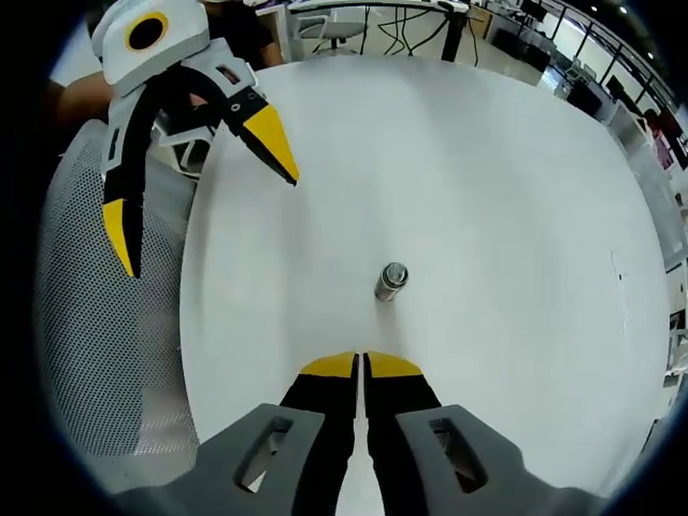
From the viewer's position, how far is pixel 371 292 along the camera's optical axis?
0.565 ft

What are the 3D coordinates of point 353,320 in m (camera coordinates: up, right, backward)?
(-0.051, 0.000, -0.165)

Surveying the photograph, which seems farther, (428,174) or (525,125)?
(525,125)

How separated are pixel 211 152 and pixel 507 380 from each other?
0.41m

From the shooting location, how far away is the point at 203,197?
208mm

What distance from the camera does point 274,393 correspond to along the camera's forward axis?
145 mm

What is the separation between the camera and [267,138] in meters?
0.11

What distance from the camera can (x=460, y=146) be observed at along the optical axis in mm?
226

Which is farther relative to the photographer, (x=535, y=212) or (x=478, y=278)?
(x=535, y=212)

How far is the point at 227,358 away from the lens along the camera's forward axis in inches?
6.05

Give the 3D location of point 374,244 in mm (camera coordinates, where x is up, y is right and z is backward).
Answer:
(7, 18, -185)

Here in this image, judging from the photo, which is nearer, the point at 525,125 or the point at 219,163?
the point at 219,163

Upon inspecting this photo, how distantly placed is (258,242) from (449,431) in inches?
7.47

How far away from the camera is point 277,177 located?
0.693 feet

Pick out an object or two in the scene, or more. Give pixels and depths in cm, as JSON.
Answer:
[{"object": "upright spring", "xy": [390, 281], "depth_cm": 12.5}]

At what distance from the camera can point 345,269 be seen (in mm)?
179

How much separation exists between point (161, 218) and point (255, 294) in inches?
5.50

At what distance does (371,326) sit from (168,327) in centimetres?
20.3
